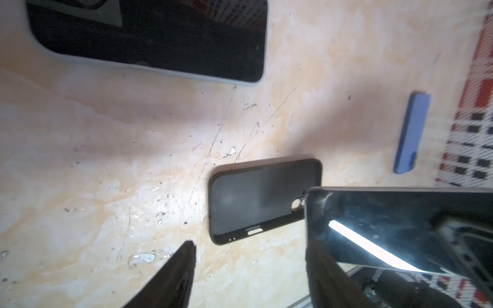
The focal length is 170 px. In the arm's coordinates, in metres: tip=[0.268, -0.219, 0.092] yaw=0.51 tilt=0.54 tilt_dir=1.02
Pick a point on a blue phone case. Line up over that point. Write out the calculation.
Blue phone case: pixel (415, 120)
Going straight down, the gripper lands at: (207, 191)
Offset right in the image ~ 0.395 m
Offset up in the image ~ 0.056 m
Image right, in the arm's axes = (cos(yaw), sin(yaw)) = (cos(0.51), sin(0.51)) = (0.873, 0.488)
Image up, in the arm's axes = (-sin(yaw), cos(yaw)) = (-0.488, 0.873)
Move = offset right * image right + offset up * image up = 0.395 * (0.873, 0.488) + 0.056 * (-0.488, 0.873) = (0.318, 0.242) m
New position = tip + move = (0.268, -0.219) + (0.318, 0.242) = (0.586, 0.023) m
Length of the move = sqrt(0.318**2 + 0.242**2) = 0.400 m
Already lined up (within 0.02 m)? 0.400 >= 0.02, so no
